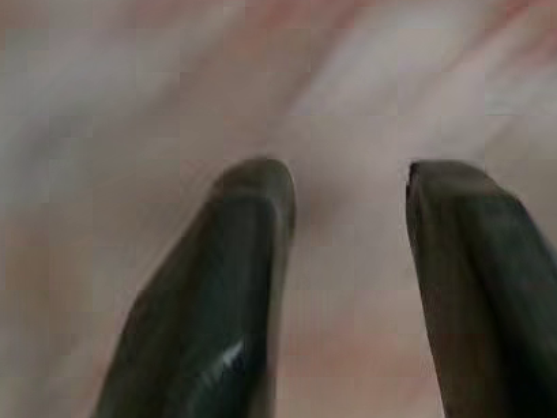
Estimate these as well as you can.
From where the camera sits, does the surface at (83, 225) lie nearer than the surface at (155, 8)? -> No.
Report the depth value at the surface at (113, 125). -> 10.5cm.
Along the viewing direction, how far away is the surface at (56, 87)? -> 9.9cm.
Tell me how far into the scene the surface at (70, 138) sits, measured from the camera. -> 10.5cm.
